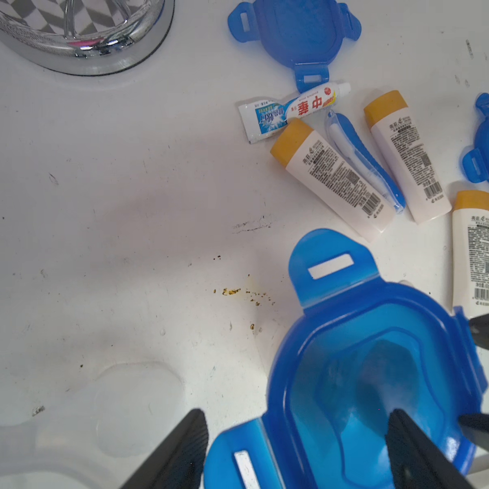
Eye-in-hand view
Along its own axes, the gripper should go toward the toothpaste tube by 0.8 cm to the right and 9.1 cm up.
To be aimed dead at the toothbrush, I should move in my camera view up.
The side offset from the fingertips to the toothbrush works out to 7.5 cm to the right.
The along-axis distance from the fingertips to the toothpaste tube works out to 21.1 cm.
The toothbrush lies ahead of the gripper tips, along the gripper axis, by 20.8 cm.
